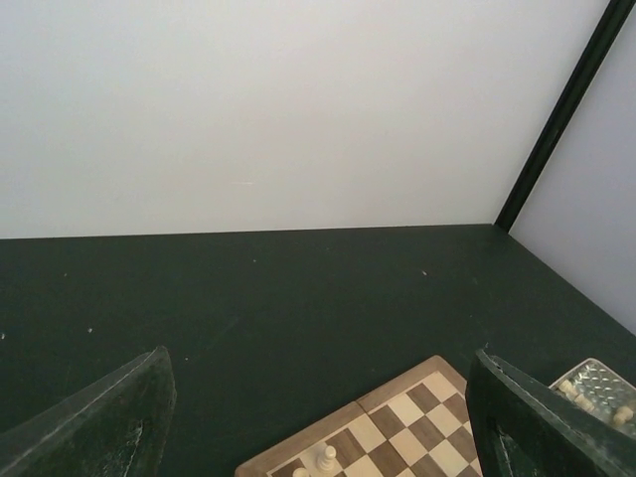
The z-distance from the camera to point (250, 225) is 0.726 meters.
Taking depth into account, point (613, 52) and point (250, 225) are 0.749 meters apart.
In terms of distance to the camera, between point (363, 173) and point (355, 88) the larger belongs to point (363, 173).
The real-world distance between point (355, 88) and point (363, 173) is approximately 0.162 meters.
